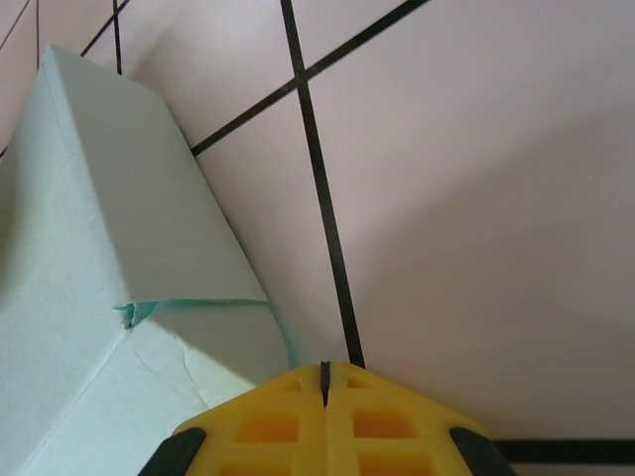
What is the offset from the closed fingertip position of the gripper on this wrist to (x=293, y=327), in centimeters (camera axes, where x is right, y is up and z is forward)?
(-0.9, 1.1, 1.3)

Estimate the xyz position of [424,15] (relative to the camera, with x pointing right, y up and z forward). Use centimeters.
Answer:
(2.5, 5.4, 9.2)

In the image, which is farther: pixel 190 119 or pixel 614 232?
pixel 190 119

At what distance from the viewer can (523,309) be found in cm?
7.4

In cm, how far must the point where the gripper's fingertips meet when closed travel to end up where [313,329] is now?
1.5

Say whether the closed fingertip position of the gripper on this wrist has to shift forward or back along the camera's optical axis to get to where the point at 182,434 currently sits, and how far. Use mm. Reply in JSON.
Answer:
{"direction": "back", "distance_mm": 31}

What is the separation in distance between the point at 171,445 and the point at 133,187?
65 millimetres

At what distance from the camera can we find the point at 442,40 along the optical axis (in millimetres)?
89

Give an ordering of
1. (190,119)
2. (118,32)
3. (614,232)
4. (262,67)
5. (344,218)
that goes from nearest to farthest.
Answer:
(614,232)
(344,218)
(262,67)
(190,119)
(118,32)

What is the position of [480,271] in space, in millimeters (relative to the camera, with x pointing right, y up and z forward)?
(33, -6, 79)

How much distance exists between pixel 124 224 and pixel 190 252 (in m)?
0.016

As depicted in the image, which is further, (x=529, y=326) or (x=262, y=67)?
(x=262, y=67)

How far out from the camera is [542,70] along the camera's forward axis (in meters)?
0.076

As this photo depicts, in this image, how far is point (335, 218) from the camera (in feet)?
0.333

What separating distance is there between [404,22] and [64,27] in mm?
235

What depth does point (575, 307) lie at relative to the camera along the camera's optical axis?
0.069m

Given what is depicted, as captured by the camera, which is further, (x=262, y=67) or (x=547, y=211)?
(x=262, y=67)

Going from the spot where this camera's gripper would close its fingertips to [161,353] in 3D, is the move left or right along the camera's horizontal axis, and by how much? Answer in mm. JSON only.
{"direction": "left", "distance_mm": 33}

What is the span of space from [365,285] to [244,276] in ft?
0.106

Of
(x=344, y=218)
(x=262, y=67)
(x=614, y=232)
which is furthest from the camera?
(x=262, y=67)

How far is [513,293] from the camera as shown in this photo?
75 millimetres

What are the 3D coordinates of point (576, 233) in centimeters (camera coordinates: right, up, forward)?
(4.7, 0.2, 7.0)

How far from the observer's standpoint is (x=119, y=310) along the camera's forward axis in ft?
0.255

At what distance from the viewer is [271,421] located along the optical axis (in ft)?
0.234

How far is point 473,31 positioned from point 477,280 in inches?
2.13

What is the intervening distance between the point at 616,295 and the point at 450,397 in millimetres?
36

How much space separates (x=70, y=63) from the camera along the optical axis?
119 mm
